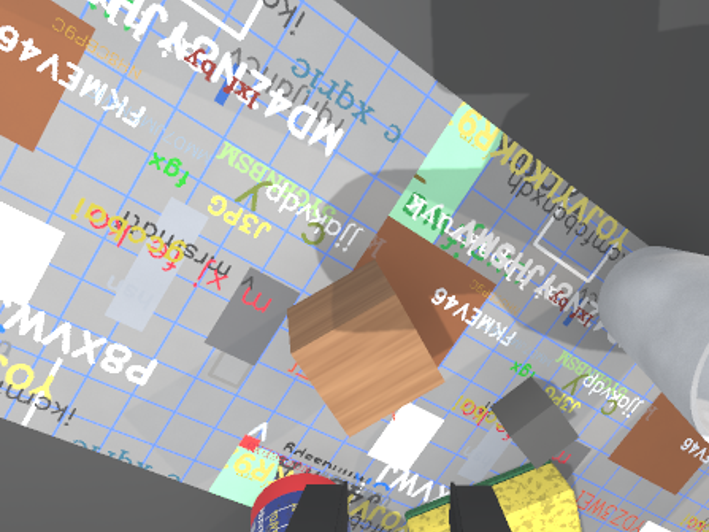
From the tips of the fingers, how far forward along the approach axis is the cube @ (360, 348)? A rough figure will do.
Answer: About 15 cm.
How far in the gripper's pointing direction does the sponge @ (530, 518) lie beyond the fingertips? A rough figure will do.
Answer: About 20 cm.
need to line up on the spot at (321, 61), how much each way
A rough figure will do.
Answer: Left by 4 cm; up by 10 cm.
Is the cube @ (533, 423) at a distance of less than 14 cm from the tips of the gripper fingers?
Answer: Nope.
